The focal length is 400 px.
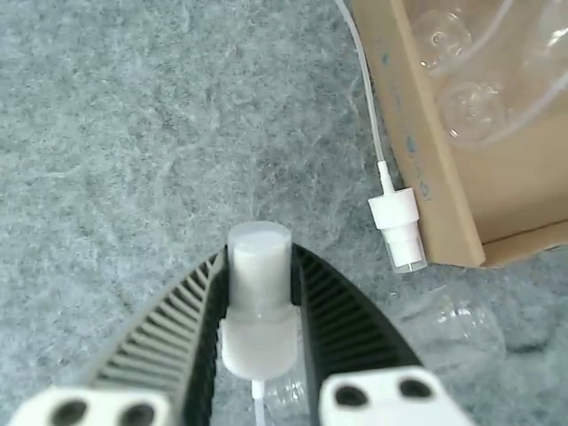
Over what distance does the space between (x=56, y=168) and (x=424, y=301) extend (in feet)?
0.631

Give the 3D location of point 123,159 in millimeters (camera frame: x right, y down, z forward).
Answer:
(-74, -25, 197)

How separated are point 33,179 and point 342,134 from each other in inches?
6.01

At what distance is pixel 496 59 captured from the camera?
19.7 centimetres

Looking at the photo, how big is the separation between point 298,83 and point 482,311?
0.147m

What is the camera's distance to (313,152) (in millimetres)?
203

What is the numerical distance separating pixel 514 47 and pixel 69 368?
263mm

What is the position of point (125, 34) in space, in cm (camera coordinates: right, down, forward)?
(-7.4, -8.7, 20.0)

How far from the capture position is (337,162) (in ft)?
0.669

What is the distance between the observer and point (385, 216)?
19.4 cm

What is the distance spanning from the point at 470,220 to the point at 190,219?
124 mm

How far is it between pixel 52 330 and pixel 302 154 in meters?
0.146

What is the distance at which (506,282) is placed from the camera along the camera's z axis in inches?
7.97

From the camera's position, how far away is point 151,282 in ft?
0.634

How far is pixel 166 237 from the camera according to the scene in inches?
7.67

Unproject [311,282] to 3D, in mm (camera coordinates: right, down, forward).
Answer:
(10, 21, 115)

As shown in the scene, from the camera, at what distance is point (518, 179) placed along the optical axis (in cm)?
20.9

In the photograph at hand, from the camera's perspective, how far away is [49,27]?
0.198 meters
